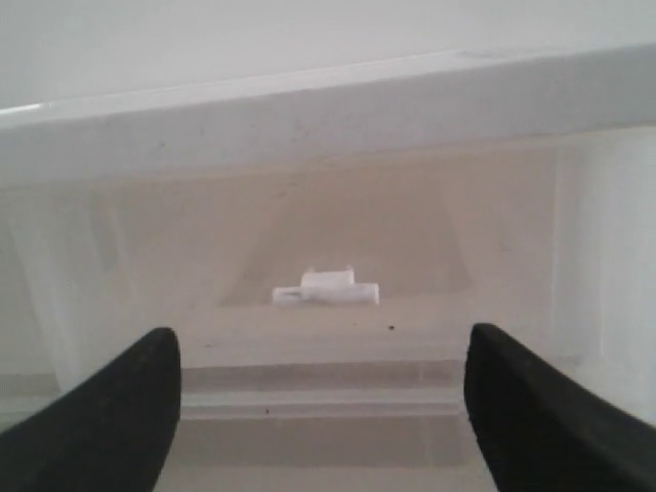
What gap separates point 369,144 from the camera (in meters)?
0.12

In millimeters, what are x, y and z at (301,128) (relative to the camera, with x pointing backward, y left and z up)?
(-125, 6, 24)

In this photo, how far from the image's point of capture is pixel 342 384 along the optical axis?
16.5cm

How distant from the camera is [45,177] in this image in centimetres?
14.1

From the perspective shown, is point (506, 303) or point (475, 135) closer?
point (475, 135)

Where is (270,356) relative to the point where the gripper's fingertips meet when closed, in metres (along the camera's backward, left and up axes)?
(-0.048, 0.018, -0.012)

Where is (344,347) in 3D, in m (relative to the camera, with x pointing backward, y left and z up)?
(-0.164, -0.006, -0.040)

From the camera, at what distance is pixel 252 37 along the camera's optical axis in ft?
1.19

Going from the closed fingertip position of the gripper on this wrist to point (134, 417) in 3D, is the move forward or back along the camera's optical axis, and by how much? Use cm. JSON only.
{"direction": "back", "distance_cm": 3.0}

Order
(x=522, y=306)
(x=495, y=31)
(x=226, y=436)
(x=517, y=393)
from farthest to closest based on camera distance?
(x=495, y=31) > (x=226, y=436) > (x=522, y=306) > (x=517, y=393)

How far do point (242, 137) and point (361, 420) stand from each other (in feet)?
0.38

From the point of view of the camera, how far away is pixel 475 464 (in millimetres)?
186

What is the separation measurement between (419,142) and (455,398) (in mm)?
84

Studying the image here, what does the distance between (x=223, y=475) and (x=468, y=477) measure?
0.09m

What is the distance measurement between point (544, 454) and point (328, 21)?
0.33 meters

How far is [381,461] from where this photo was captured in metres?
0.19

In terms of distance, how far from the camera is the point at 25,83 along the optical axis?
0.40m

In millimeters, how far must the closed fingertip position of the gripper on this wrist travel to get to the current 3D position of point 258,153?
54

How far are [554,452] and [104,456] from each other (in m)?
0.07

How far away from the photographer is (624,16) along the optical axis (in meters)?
0.33

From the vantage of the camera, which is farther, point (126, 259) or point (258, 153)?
point (126, 259)

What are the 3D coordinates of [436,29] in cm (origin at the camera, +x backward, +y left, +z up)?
(-34.7, -7.5, 13.4)

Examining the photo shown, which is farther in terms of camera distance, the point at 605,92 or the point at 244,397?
the point at 244,397

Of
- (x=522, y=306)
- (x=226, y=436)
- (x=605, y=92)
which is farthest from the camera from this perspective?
(x=226, y=436)

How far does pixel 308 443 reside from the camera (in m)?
0.19

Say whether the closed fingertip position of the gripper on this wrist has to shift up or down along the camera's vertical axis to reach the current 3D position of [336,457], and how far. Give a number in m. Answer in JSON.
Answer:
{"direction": "down", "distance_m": 0.056}

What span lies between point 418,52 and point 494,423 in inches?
11.77
